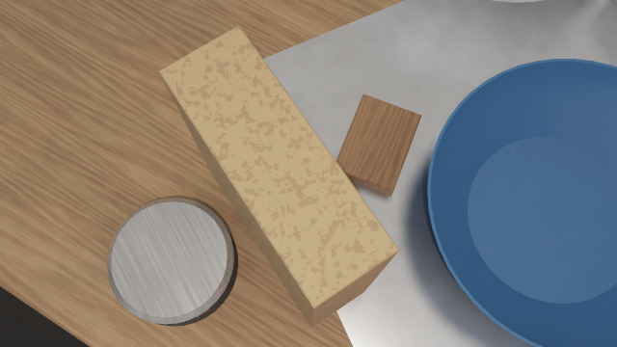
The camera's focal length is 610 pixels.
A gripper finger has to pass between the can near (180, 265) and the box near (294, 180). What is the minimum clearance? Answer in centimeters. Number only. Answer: 1.2
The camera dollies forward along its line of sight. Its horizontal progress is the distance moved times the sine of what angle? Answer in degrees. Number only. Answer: 17
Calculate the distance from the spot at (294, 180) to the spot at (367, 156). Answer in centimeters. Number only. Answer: 18.0
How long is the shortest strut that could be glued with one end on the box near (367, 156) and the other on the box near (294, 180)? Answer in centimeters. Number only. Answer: 3.0
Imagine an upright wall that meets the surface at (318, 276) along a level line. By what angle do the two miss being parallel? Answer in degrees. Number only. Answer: 90
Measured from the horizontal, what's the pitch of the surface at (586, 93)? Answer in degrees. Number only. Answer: 55
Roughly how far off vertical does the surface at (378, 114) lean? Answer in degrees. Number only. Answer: 90
